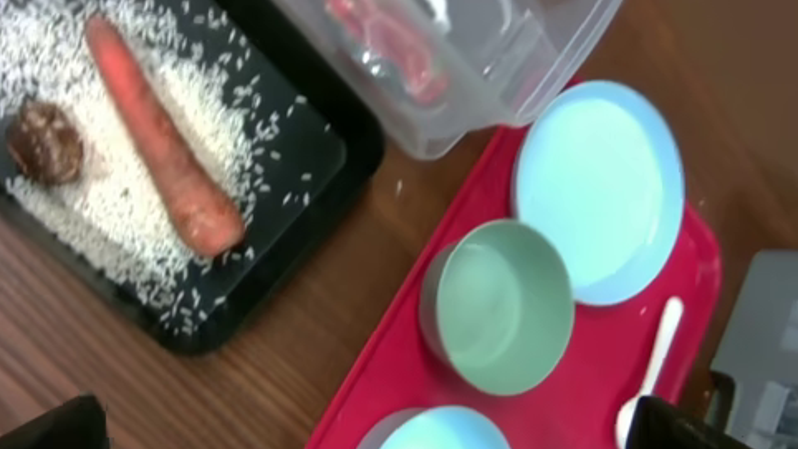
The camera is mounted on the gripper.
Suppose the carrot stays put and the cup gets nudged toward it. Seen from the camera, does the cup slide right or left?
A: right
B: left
B
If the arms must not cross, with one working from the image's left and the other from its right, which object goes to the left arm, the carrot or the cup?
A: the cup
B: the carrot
B
